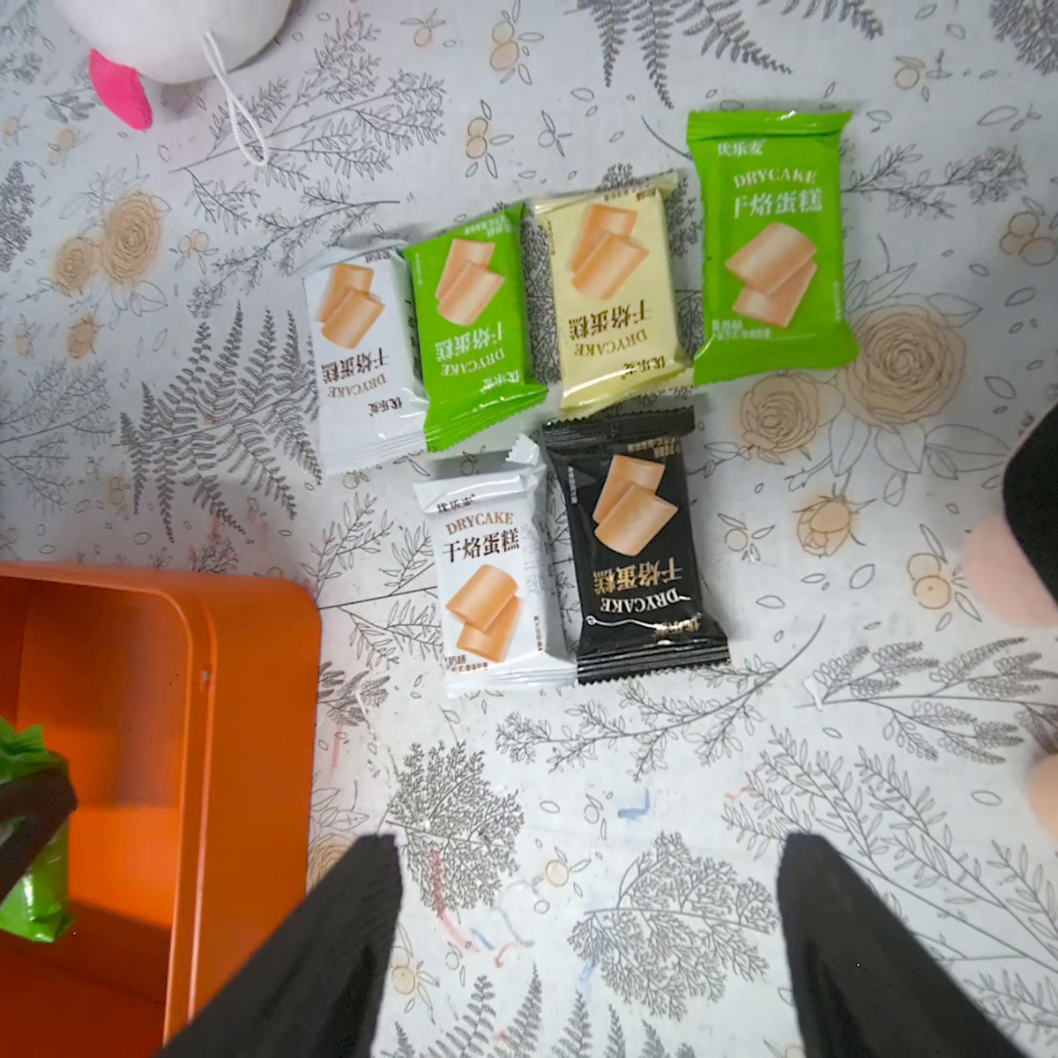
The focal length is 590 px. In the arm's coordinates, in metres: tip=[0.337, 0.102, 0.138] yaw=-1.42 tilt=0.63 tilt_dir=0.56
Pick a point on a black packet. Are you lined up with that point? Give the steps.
Black packet: pixel (646, 626)
Where the gripper would land if lowered straight down: (687, 720)
Error right in the picture ~ -0.011 m
Error up in the picture ~ 0.031 m
Picture right, in the arm's axes = (cos(yaw), sin(yaw)) = (cos(-1.42), sin(-1.42)) = (0.150, -0.989)
Picture up, in the arm's axes = (-sin(yaw), cos(yaw)) = (0.989, 0.150)
Move = error right * picture right + error up * picture up = -0.011 * (0.150, -0.989) + 0.031 * (0.989, 0.150) = (0.029, 0.016) m
New position = tip + move = (0.337, 0.102) + (0.029, 0.016) = (0.366, 0.118) m
Distance to move = sqrt(0.029**2 + 0.016**2) = 0.033 m
Lined up (within 0.02 m)? 0.033 >= 0.02, so no
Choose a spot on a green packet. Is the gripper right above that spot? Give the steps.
Green packet: pixel (776, 321)
Where the gripper would land if lowered straight down: (687, 720)
Error right in the picture ~ 0.033 m
Error up in the picture ~ 0.123 m
Picture right, in the arm's axes = (cos(yaw), sin(yaw)) = (cos(-1.42), sin(-1.42)) = (0.150, -0.989)
Picture up, in the arm's axes = (-sin(yaw), cos(yaw)) = (0.989, 0.150)
Move = error right * picture right + error up * picture up = 0.033 * (0.150, -0.989) + 0.123 * (0.989, 0.150) = (0.127, -0.014) m
New position = tip + move = (0.337, 0.102) + (0.127, -0.014) = (0.464, 0.088) m
Distance to move = sqrt(0.127**2 + (-0.014)**2) = 0.128 m
Lined up (within 0.02 m)? 0.128 >= 0.02, so no
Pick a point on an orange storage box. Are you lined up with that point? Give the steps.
Orange storage box: pixel (165, 670)
Where the gripper would land if lowered straight down: (687, 720)
Error right in the picture ~ -0.243 m
Error up in the picture ~ 0.006 m
Picture right, in the arm's axes = (cos(yaw), sin(yaw)) = (cos(-1.42), sin(-1.42)) = (0.150, -0.989)
Picture up, in the arm's axes = (-sin(yaw), cos(yaw)) = (0.989, 0.150)
Move = error right * picture right + error up * picture up = -0.243 * (0.150, -0.989) + 0.006 * (0.989, 0.150) = (-0.031, 0.241) m
New position = tip + move = (0.337, 0.102) + (-0.031, 0.241) = (0.306, 0.343) m
Distance to move = sqrt((-0.031)**2 + 0.241**2) = 0.243 m
Lined up (within 0.02 m)? 0.243 >= 0.02, so no
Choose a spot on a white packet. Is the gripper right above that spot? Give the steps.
White packet: pixel (500, 611)
Where the gripper would land if lowered straight down: (687, 720)
Error right in the picture ~ -0.066 m
Error up in the picture ~ 0.034 m
Picture right, in the arm's axes = (cos(yaw), sin(yaw)) = (cos(-1.42), sin(-1.42)) = (0.150, -0.989)
Picture up, in the arm's axes = (-sin(yaw), cos(yaw)) = (0.989, 0.150)
Move = error right * picture right + error up * picture up = -0.066 * (0.150, -0.989) + 0.034 * (0.989, 0.150) = (0.024, 0.070) m
New position = tip + move = (0.337, 0.102) + (0.024, 0.070) = (0.361, 0.172) m
Distance to move = sqrt(0.024**2 + 0.070**2) = 0.074 m
Lined up (within 0.02 m)? 0.074 >= 0.02, so no
